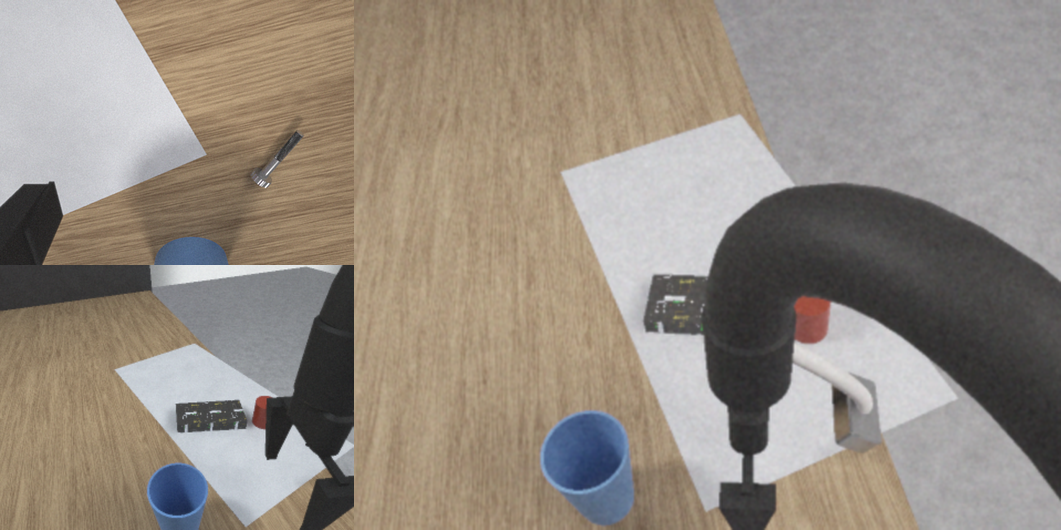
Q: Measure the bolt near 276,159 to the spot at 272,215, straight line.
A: Close to 60 millimetres.
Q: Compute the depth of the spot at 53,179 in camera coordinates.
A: It's about 231 millimetres away.
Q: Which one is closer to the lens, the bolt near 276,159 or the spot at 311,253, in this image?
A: The bolt near 276,159 sits closer.
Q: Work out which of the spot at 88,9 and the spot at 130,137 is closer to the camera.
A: It's the spot at 88,9.
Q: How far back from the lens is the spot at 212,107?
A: It's 202 millimetres away.
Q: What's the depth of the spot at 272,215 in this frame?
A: 249 millimetres, roughly.
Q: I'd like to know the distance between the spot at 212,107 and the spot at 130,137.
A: They're about 55 millimetres apart.
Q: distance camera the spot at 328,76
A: Maybe 191 millimetres.
